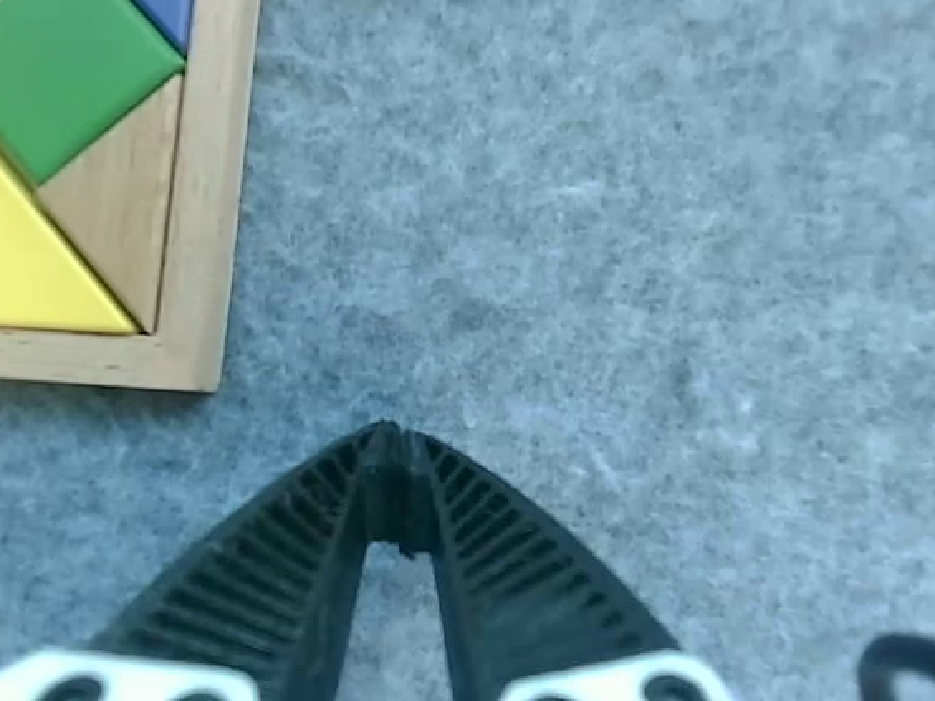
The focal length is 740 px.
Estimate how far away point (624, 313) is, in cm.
13.7
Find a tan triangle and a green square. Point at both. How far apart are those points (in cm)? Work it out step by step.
Tan triangle: pixel (110, 197), depth ≈ 13.5 cm
Green square: pixel (62, 57), depth ≈ 13.8 cm
Difference across the image ≈ 2.8 cm
Depth difference = 13.8 - 13.5 = 0.3 cm
Total distance = √(difference across the image² + depth difference²) = √(2.8² + 0.3²) = 2.8 cm
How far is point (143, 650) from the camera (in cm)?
7.9
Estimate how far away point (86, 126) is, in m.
0.136
